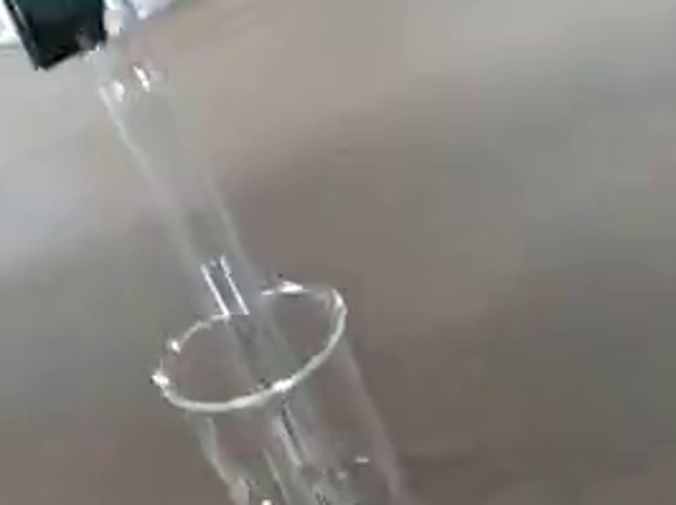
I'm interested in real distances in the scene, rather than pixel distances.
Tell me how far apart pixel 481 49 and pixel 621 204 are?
0.585 feet

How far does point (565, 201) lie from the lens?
1.182ft

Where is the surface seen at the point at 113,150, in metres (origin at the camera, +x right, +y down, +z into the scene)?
(-0.131, -0.058, 0.566)

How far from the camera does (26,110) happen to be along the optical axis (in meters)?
0.70

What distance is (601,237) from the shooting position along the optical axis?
1.100 feet

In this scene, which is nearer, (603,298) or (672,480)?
(672,480)

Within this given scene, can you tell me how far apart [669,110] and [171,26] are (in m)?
0.45

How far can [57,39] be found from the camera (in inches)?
9.28

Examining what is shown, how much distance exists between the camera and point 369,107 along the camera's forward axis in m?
0.49

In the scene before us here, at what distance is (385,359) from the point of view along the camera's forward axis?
317 millimetres

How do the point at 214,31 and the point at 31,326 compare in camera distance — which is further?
the point at 214,31

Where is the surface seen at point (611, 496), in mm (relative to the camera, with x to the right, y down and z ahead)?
(65, 59, 242)

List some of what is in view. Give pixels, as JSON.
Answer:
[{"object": "test tube", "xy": [171, 191]}, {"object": "small clear beaker", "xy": [275, 419]}]

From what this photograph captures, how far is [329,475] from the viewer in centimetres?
24.6

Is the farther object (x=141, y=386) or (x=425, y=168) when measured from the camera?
(x=425, y=168)

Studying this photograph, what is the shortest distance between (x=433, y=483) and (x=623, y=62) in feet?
0.80

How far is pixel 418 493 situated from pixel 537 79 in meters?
0.24

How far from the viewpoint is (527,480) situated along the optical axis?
254mm
